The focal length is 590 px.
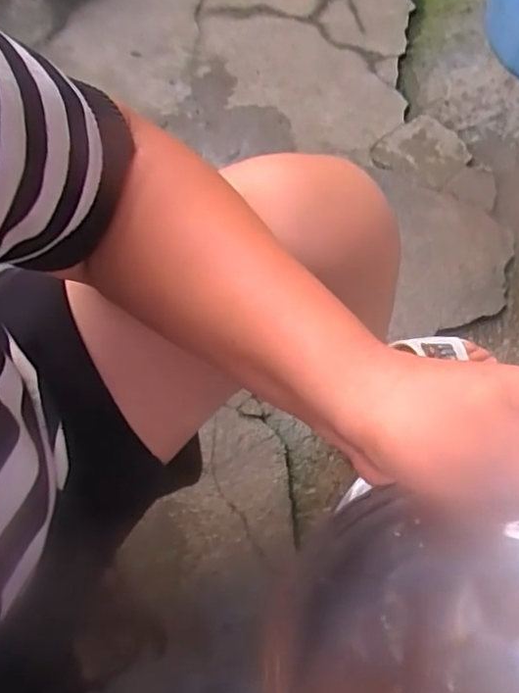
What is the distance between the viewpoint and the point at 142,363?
0.442 m

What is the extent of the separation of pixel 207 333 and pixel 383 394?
10.7 centimetres

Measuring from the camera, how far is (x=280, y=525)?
0.782 metres

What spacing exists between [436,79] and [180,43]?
521mm

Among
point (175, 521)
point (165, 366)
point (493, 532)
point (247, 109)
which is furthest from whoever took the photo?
point (247, 109)

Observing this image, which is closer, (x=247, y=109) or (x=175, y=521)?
(x=175, y=521)

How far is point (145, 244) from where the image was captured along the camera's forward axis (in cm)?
31.7

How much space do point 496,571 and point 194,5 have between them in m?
1.334

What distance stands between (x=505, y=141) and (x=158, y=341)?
2.978 feet

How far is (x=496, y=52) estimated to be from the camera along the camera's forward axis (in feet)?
3.836

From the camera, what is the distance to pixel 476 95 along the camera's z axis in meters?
1.099

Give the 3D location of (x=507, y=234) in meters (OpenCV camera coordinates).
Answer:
(0.393, -0.174, 0.891)

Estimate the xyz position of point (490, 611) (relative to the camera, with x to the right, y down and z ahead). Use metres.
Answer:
(0.095, 0.108, 0.232)

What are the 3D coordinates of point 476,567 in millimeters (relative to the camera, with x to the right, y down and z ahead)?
(90, 91, 234)

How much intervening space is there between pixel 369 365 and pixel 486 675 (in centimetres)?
13.7

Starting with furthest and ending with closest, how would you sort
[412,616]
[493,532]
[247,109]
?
[247,109] > [412,616] > [493,532]

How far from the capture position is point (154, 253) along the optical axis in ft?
1.033

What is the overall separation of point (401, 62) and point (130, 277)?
1.044 meters

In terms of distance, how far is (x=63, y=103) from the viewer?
277 millimetres

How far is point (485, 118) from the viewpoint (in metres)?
1.077

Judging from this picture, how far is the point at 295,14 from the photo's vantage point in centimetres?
127.2

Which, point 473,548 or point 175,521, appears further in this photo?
point 175,521

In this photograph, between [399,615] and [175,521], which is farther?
[175,521]
